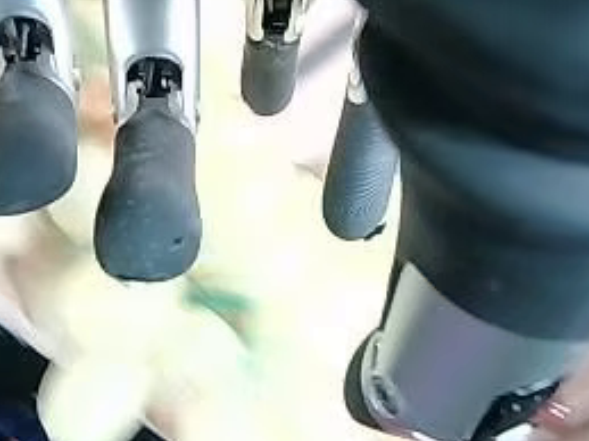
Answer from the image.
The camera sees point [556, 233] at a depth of 59 mm.
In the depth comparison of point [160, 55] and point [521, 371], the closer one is point [521, 371].
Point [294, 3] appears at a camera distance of 148 mm.
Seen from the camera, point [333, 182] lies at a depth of 150 mm.
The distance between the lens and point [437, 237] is 70 mm.
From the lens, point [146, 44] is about 128 mm away.
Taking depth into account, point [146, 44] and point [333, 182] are 48 mm apart.
